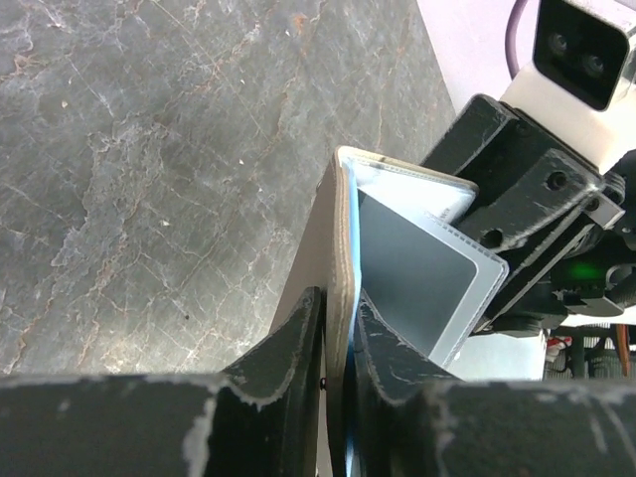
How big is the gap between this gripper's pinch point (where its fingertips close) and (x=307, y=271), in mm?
13

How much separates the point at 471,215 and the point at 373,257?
0.160 ft

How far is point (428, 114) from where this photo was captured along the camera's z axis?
54.1 cm

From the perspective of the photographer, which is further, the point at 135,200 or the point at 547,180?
the point at 135,200

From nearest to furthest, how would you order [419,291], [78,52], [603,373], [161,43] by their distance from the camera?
[419,291] < [78,52] < [161,43] < [603,373]

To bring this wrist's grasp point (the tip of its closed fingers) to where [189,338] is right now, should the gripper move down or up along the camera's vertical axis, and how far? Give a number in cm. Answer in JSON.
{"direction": "down", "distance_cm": 3.9}

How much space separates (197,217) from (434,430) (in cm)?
24.7

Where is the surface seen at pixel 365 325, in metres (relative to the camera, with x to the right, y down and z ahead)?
(0.011, 0.021, 0.102)

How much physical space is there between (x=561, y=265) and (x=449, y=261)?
0.596ft

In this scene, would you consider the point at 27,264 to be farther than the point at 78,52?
No

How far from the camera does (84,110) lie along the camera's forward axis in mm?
218

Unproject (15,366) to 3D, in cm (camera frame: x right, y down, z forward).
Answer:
(-12.9, 5.5, 18.9)

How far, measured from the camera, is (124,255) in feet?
0.750

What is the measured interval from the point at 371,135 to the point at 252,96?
15.7 cm

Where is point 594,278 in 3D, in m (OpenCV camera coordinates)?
(0.183, 0.027, 0.273)

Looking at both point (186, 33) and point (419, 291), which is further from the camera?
point (186, 33)

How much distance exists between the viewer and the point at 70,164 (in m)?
0.211

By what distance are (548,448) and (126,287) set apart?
9.06 inches

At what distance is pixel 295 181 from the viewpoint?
0.336 metres

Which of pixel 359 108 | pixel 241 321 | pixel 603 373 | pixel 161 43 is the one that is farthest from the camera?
pixel 603 373

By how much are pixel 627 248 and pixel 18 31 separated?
13.74 inches

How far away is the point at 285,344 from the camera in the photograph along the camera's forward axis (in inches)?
3.64

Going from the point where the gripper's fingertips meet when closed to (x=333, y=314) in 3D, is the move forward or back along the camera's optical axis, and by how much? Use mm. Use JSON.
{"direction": "back", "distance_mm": 37}

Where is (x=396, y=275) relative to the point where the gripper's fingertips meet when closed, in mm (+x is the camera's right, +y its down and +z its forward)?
(23, -5, 10)

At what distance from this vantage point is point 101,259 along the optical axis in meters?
0.220

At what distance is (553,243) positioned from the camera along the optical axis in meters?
0.187

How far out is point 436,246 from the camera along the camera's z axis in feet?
0.498
